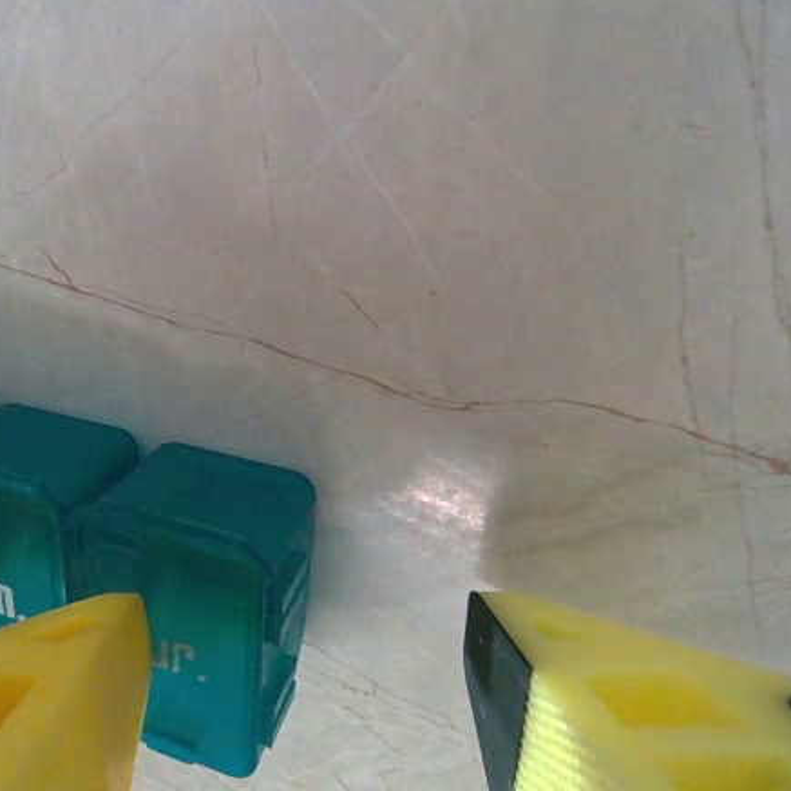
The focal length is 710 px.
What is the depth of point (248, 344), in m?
0.10
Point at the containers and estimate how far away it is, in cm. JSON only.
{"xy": [207, 547], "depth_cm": 8.6}
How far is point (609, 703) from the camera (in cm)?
7.0
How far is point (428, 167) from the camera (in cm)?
8.3
